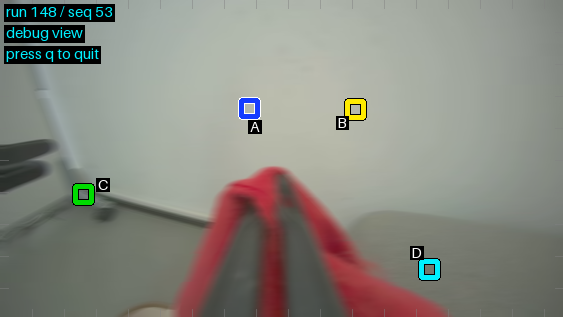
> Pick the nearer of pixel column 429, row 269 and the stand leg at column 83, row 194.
pixel column 429, row 269
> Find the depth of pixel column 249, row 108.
582 mm
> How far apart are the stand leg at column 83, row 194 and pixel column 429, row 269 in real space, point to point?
1170 mm
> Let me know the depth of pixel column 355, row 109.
509 mm
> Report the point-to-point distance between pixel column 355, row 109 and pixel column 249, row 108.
276 mm
